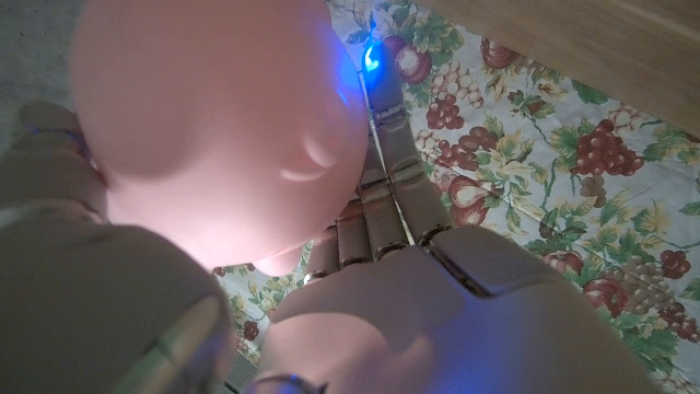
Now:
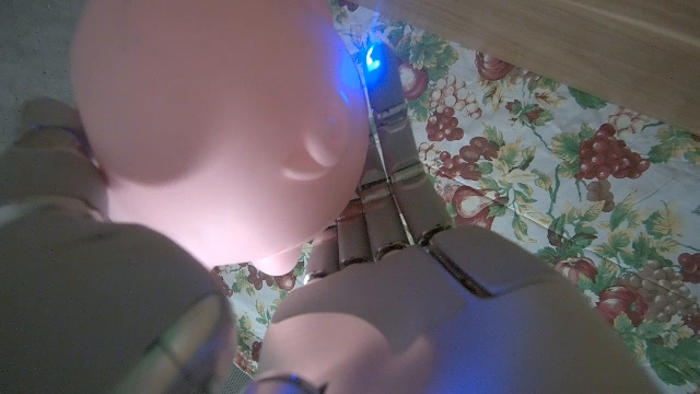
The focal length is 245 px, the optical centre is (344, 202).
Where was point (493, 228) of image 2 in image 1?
[487, 219]
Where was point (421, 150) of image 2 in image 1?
[420, 138]
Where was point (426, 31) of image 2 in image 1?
[432, 12]
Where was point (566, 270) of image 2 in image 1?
[554, 263]
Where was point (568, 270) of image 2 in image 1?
[556, 263]
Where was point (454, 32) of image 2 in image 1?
[461, 15]
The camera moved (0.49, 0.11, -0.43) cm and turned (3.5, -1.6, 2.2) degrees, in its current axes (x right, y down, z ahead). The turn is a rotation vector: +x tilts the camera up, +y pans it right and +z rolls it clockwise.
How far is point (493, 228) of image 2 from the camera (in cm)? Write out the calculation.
Match in image 1: (487, 219)
Lens distortion: small
Without the rotation = (487, 219) rotated by (-3.5, 1.6, -2.2) degrees = (498, 229)
Shift in x = 498 - 493 = 5 px, too small to triangulate
Estimated depth: about 42.6 cm
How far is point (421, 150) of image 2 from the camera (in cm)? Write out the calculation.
Match in image 1: (420, 138)
Lens distortion: small
Without the rotation = (420, 138) rotated by (-3.5, 1.6, -2.2) degrees = (424, 150)
Shift in x = 424 - 421 = 3 px, too small to triangulate
Estimated depth: about 44.7 cm
